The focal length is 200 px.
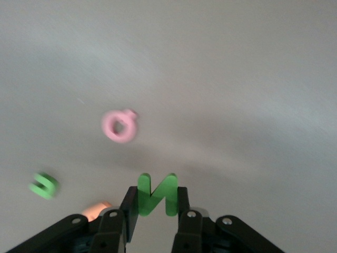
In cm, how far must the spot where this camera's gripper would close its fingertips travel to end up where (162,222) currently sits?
9.5

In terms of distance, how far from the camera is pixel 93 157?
0.773 feet

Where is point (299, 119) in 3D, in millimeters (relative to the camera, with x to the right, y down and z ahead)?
(139, -10, 218)

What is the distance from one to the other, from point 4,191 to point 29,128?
8.9 centimetres

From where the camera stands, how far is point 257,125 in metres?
0.221

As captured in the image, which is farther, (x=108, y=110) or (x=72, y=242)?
(x=108, y=110)

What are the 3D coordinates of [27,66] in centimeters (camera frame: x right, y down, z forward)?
(-15.7, -6.9, 22.2)

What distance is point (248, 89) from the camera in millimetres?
215

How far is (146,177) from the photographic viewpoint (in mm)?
146

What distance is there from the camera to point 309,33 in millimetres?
204

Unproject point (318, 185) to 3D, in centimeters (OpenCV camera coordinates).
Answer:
(16.7, 6.4, 22.8)

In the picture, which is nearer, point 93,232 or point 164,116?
point 93,232

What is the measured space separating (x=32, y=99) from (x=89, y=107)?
0.067 metres

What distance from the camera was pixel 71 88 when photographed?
22.4cm

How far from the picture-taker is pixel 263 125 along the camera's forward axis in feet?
0.723

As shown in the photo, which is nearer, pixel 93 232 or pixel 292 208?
pixel 93 232

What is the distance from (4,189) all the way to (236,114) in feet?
0.952

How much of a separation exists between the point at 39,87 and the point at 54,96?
0.061 feet

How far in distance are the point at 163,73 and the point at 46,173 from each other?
18.2cm

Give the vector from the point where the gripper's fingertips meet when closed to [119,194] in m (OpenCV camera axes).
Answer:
(-0.050, 0.016, 0.077)

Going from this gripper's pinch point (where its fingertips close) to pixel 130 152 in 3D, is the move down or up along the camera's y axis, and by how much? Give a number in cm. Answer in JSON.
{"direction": "up", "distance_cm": 3.5}

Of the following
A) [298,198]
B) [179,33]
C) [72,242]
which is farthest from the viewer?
[298,198]

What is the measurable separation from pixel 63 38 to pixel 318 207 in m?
0.341

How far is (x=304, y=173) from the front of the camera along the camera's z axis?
22.7 cm

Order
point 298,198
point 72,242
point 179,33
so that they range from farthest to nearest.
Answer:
point 298,198, point 179,33, point 72,242

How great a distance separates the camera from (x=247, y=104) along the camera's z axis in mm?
218

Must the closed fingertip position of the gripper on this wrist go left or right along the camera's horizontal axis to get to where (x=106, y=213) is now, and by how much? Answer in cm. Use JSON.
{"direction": "left", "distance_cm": 2.7}
